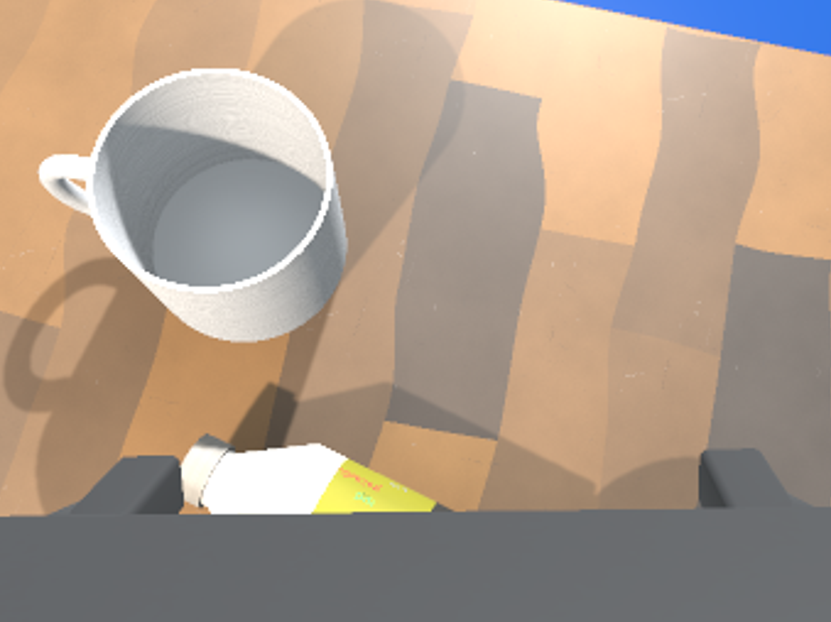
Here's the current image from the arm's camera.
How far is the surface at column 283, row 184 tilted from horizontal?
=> Approximately 0 deg
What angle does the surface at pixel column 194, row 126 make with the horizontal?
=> Approximately 90 deg
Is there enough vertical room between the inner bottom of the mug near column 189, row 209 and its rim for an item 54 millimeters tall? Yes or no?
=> Yes
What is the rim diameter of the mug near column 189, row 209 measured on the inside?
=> Approximately 95 millimeters
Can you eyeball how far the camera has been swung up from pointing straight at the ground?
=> Approximately 14 deg
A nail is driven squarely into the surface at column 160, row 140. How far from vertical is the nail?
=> Approximately 90 deg
